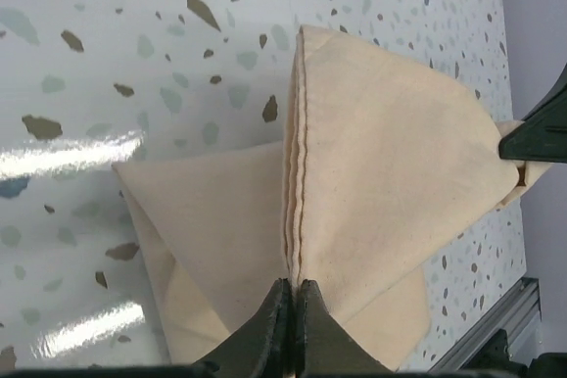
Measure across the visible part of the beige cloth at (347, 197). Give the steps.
Real size: about 27.2 cm
Endpoints: (166, 333), (477, 102)
Size in the image = sqrt((477 - 166)^2 + (333 - 102)^2) = 387 px
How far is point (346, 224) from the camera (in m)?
0.176
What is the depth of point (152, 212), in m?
0.218
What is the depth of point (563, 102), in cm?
27.2
